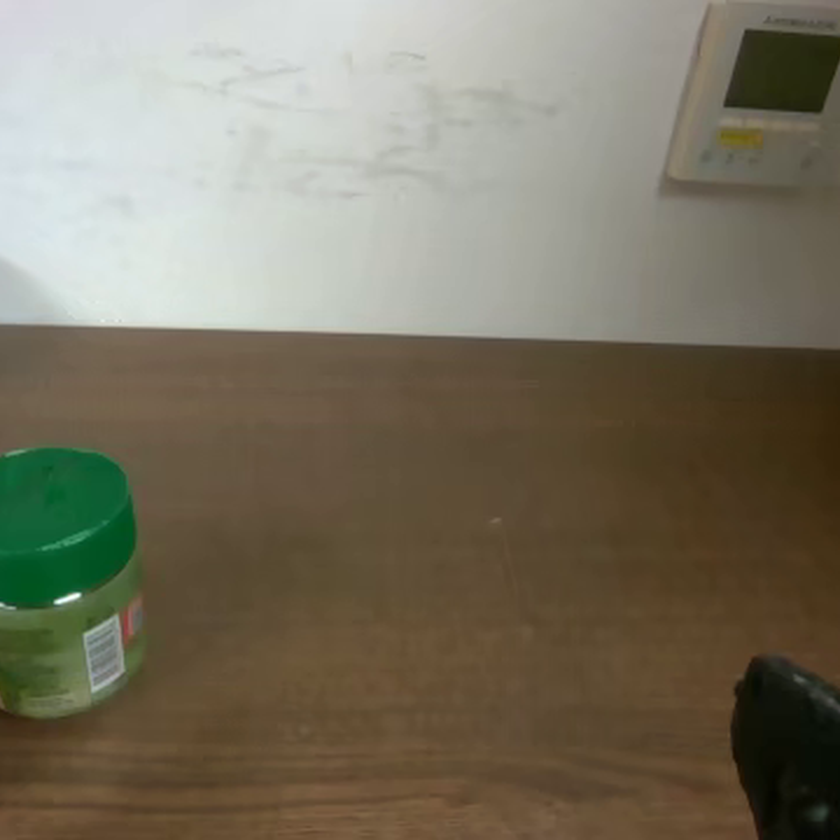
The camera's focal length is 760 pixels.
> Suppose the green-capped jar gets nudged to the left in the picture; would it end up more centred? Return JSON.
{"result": "no"}
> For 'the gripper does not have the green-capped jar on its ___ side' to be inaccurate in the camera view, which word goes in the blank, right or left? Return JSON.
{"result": "left"}
